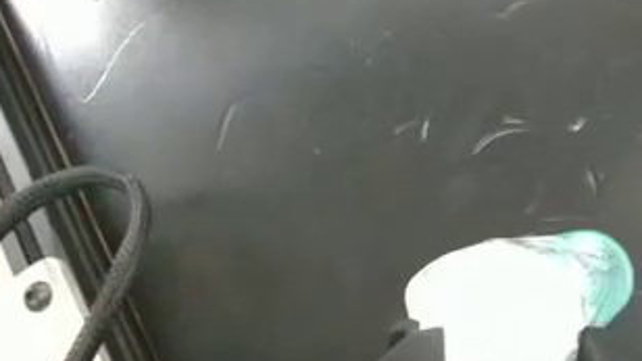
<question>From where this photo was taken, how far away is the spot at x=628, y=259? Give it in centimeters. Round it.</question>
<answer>17 cm</answer>
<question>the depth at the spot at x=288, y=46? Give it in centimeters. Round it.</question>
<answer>23 cm</answer>
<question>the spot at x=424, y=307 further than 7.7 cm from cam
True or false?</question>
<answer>True</answer>
